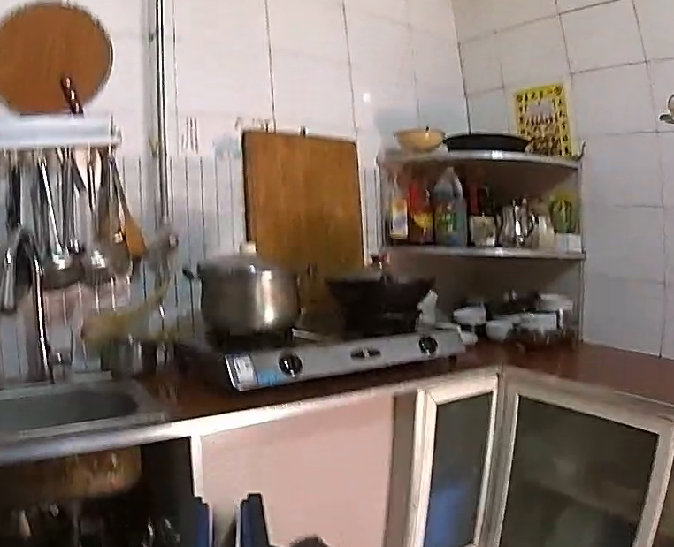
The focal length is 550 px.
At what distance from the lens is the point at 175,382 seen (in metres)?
1.214

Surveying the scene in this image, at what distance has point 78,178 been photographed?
131.3 cm

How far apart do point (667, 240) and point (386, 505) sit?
1.241 m

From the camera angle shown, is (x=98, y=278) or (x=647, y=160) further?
(x=647, y=160)

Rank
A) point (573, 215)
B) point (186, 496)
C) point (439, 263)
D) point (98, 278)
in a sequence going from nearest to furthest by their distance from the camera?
point (186, 496), point (98, 278), point (573, 215), point (439, 263)

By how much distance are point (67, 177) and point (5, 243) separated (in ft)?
0.786

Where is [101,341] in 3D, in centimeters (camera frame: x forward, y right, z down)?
(134.0, -62.2, 17.2)

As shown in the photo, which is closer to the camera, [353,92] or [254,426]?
[254,426]

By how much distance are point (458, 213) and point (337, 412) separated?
95.3 centimetres

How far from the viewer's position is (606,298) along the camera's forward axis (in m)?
1.770

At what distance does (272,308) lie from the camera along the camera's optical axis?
1241 millimetres

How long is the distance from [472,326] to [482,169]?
56.4 cm

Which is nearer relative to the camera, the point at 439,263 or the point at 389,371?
the point at 389,371

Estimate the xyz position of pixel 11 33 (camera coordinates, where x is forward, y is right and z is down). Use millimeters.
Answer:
(1207, -835, -713)

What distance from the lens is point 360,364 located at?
1.256 m

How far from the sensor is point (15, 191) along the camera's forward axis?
1193mm

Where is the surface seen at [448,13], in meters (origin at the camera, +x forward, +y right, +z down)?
(2.221, 0.541, -1.168)

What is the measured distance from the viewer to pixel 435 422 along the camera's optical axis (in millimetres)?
1345

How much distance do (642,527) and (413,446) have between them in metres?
0.640

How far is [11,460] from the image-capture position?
2.435 feet

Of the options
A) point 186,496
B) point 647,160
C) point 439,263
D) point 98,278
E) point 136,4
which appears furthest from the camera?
point 439,263

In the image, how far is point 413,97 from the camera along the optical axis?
207.5 cm

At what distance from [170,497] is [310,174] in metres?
1.103
